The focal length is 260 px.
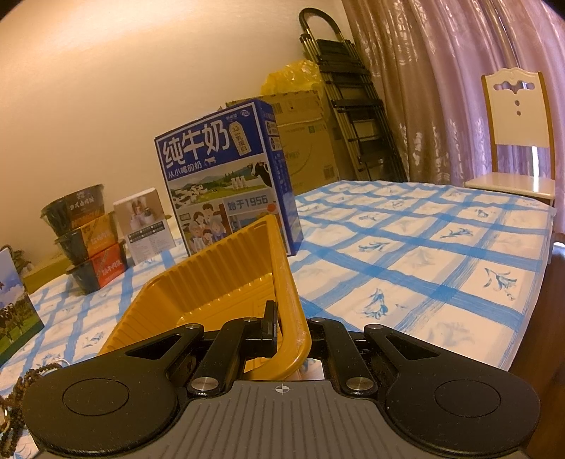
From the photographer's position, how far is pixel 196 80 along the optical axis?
44.94 inches

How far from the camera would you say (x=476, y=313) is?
202 millimetres

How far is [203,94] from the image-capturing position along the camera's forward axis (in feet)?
3.874

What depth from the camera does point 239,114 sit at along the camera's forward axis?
0.392m

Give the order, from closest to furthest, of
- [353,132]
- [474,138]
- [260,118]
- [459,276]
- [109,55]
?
[459,276] < [260,118] < [109,55] < [474,138] < [353,132]

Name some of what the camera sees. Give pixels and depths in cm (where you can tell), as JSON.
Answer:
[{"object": "dining chair", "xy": [515, 140]}, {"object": "blue-checked tablecloth", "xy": [424, 254], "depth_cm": 34.3}, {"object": "yellow tray", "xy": [218, 282], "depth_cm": 32.3}, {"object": "folded stepladder", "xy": [353, 98], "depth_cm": 149.1}]

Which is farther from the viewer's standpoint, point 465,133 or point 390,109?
point 390,109

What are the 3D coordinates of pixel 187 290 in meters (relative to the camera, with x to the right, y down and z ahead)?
(-0.121, 0.059, 0.319)

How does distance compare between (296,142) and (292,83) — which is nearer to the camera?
(296,142)

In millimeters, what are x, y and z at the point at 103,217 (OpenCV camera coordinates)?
(-471, -71, 581)

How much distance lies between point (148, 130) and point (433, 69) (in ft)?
5.139

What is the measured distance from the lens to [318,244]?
0.477m

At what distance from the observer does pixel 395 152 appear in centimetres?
164.3

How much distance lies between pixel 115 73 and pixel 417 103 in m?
1.728

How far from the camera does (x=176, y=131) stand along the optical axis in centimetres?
42.6

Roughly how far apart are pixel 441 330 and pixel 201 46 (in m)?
1.593

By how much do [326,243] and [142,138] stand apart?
1105mm

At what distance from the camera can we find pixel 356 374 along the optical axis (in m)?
0.061
